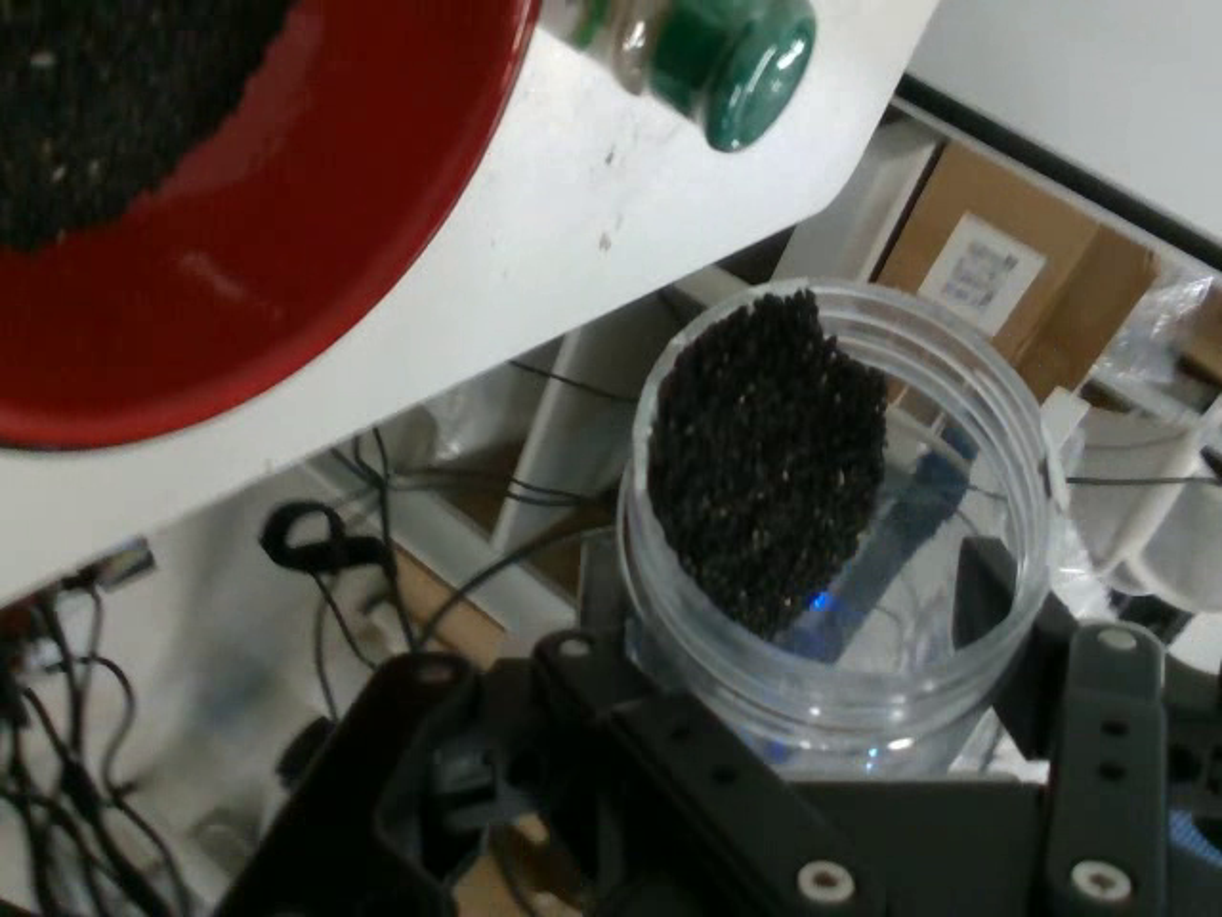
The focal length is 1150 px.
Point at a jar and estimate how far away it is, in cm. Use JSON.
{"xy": [812, 721], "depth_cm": 15.5}
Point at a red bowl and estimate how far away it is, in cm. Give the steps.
Position in the image: (167, 314)
Edge pixels: (203, 143), (354, 323)
Apparent span = sqrt((354 - 203)^2 + (323 - 143)^2) = 235 px
True span ≈ 5.0 cm
Depth = focal length * true span / apparent span = 1150 * 5.0 / 235 = 24.5 cm
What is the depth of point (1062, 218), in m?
1.160
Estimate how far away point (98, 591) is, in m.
0.685
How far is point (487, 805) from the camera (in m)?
0.139
